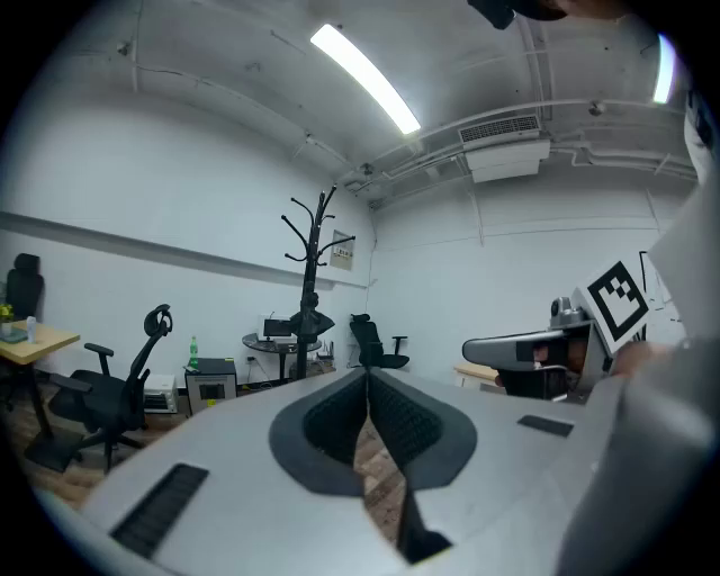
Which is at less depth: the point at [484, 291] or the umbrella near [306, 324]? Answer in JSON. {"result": "umbrella near [306, 324]"}
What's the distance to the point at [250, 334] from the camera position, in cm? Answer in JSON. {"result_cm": 157.2}
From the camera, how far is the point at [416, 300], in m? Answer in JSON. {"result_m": 2.367}
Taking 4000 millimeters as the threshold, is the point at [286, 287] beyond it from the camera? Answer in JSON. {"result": false}
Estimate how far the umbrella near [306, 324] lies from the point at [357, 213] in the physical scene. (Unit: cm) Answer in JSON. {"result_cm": 253.5}
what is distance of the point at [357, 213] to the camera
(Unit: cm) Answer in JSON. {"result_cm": 276.6}
